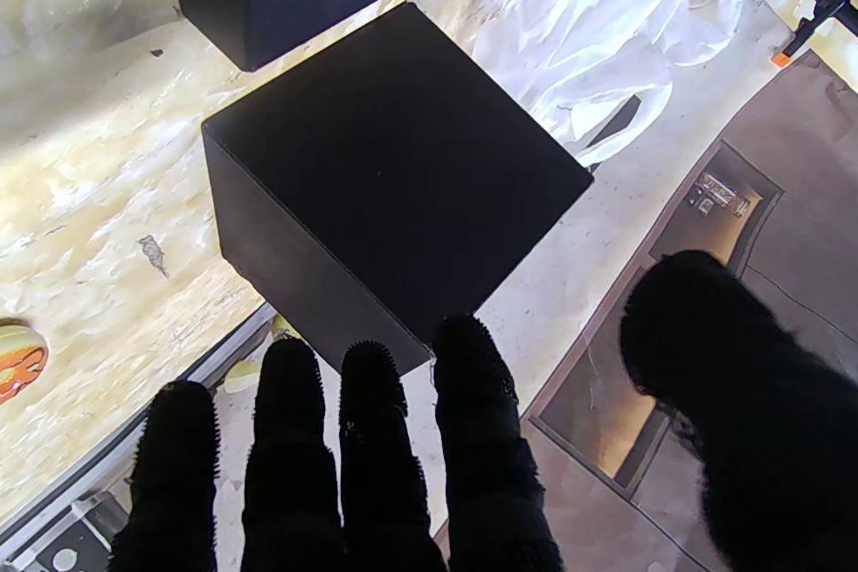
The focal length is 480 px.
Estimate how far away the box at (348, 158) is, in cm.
22.2
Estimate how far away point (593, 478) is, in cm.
56.0
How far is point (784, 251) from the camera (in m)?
0.787
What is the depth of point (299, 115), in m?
0.220
